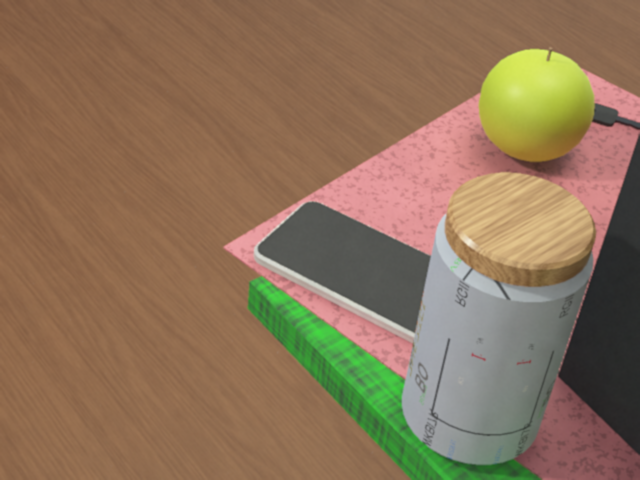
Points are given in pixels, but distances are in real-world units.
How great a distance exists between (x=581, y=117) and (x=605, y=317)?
21.9 cm

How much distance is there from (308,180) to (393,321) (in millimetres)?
1270

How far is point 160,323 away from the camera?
1.665 m

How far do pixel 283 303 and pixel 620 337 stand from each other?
0.208 m

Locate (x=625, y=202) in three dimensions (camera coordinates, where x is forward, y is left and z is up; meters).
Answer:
(0.588, -0.158, 0.019)

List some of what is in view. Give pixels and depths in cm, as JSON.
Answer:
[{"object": "jar", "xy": [496, 315], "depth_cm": 54.6}]

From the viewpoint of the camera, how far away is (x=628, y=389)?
0.632m

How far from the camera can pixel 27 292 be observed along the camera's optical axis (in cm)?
168.8

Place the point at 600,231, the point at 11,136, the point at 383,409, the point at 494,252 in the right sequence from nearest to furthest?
the point at 494,252, the point at 383,409, the point at 600,231, the point at 11,136

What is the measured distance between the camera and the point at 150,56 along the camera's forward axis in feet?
7.227

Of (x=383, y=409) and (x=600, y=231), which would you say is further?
(x=600, y=231)

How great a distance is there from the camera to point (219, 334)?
5.442ft

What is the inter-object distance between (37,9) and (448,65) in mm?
839

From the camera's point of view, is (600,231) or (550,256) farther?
(600,231)

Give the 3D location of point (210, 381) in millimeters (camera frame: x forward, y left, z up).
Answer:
(1589, 153, -198)

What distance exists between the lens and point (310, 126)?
207.4cm

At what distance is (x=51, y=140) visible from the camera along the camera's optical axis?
1.973 m

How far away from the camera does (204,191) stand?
1905 millimetres
